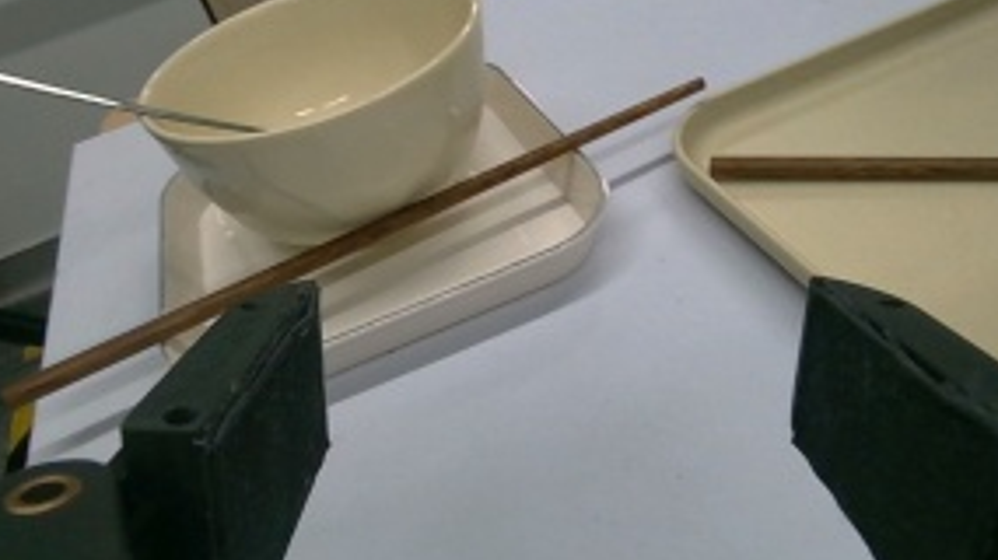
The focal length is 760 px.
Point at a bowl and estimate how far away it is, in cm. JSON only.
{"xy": [341, 68], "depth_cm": 31.1}
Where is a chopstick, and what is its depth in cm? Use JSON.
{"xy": [166, 327], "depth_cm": 23.4}
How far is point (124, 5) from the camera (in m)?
1.265
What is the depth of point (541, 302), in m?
0.237
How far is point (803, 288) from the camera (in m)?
0.216
